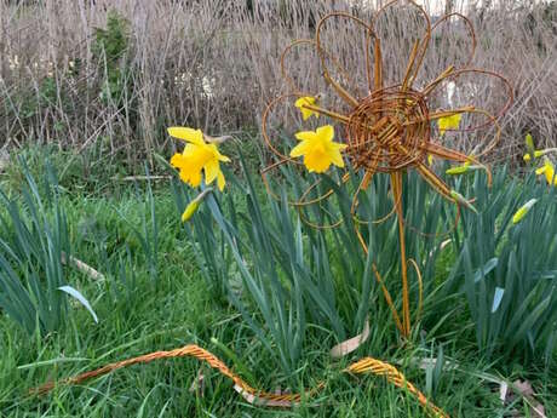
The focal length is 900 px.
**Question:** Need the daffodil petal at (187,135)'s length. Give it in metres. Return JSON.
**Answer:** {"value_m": 0.044}

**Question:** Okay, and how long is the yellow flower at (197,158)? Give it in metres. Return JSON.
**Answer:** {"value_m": 0.089}

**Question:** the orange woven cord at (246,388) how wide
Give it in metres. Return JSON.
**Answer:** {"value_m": 0.018}

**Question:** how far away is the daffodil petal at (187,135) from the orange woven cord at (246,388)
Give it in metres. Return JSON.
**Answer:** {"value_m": 0.312}

